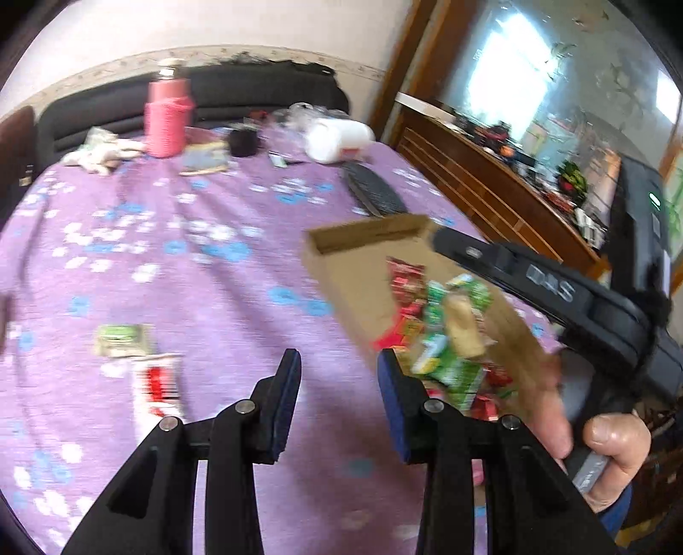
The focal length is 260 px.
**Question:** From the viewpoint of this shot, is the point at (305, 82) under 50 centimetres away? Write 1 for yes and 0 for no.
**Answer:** 0

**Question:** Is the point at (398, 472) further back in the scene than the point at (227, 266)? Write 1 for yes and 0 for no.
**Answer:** 0

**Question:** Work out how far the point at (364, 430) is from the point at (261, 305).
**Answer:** 13.9 centimetres

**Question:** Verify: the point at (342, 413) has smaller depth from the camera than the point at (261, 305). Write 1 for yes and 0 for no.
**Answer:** 1

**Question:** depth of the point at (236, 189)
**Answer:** 33.5 centimetres

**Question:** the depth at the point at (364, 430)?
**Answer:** 18.2 centimetres

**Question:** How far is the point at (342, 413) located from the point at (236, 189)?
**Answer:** 31.6 centimetres

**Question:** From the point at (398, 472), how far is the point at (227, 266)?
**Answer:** 24.2 centimetres

